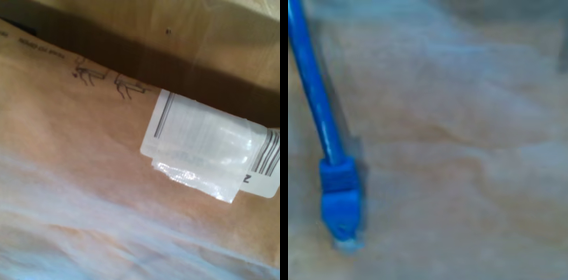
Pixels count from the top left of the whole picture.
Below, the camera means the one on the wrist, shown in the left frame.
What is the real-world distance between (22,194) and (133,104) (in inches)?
4.73

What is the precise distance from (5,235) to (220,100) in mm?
234

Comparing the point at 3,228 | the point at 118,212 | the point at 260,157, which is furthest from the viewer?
the point at 3,228

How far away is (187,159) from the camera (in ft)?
0.675

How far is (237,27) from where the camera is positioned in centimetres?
23.5

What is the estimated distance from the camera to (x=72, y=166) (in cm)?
22.7

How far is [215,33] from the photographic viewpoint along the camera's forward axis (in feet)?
0.792

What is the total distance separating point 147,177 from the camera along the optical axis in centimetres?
21.9

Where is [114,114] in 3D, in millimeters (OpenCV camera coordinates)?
(-15, -15, 203)

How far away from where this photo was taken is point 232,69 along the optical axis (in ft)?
0.823

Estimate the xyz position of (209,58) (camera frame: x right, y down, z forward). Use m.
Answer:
(0.049, -0.057, 0.252)

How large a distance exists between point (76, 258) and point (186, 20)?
225 millimetres

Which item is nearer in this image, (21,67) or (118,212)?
(21,67)

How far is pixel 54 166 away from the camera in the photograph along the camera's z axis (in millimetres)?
231

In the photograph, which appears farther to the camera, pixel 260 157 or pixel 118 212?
pixel 118 212

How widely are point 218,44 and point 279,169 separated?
9.6cm

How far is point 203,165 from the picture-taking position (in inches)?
8.08
